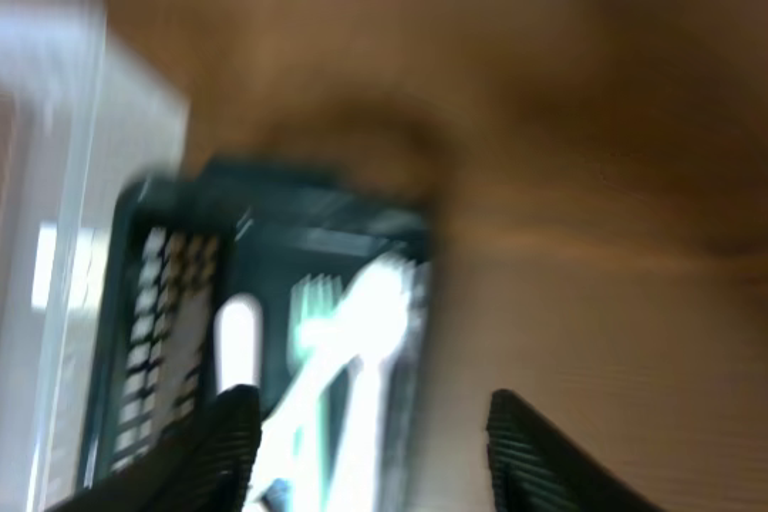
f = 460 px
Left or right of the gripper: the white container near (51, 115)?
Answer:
Should be left.
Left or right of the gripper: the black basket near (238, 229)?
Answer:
Should be left.
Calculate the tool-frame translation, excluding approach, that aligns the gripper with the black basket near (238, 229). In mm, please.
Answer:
To center the black basket near (238, 229) on the tool axis, the gripper moves 73 mm to the left and 21 mm down.
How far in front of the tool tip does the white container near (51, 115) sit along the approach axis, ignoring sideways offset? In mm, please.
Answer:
Approx. 212 mm.
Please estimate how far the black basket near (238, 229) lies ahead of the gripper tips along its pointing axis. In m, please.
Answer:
It's 0.161 m.
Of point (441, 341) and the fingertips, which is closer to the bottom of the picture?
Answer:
The fingertips are closer to the bottom edge than point (441, 341).
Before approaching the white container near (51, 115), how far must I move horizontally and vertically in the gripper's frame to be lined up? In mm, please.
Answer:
You'd move 194 mm to the left and 33 mm up.
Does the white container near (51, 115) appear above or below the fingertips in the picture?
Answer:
The white container near (51, 115) appears above the fingertips in the picture.
